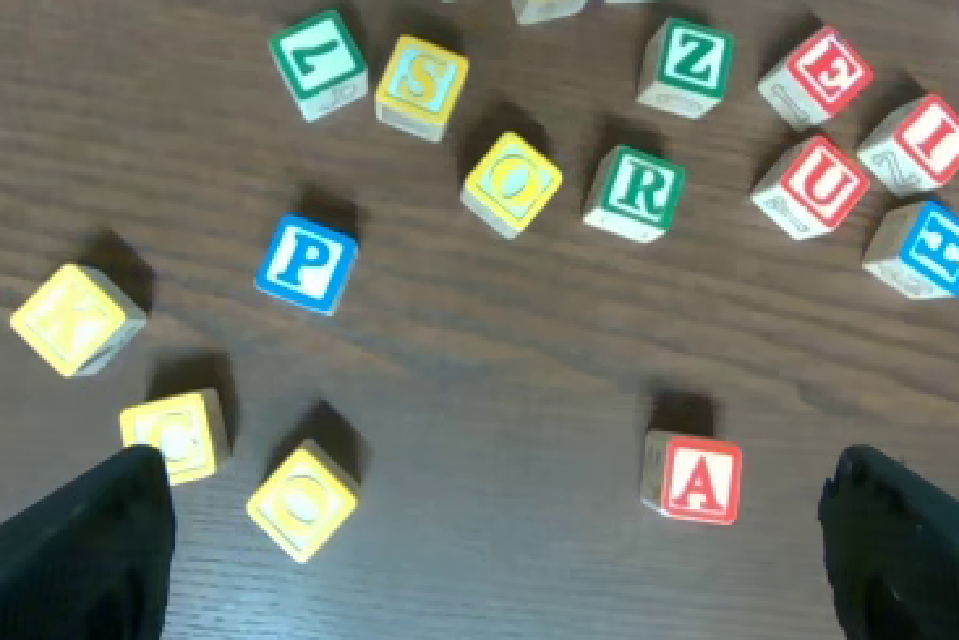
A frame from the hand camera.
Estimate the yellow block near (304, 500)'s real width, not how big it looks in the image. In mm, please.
33 mm
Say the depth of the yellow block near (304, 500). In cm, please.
30.6 cm
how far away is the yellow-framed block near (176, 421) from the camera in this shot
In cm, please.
30.5 cm
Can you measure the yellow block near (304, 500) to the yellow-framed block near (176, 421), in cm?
5.4 cm
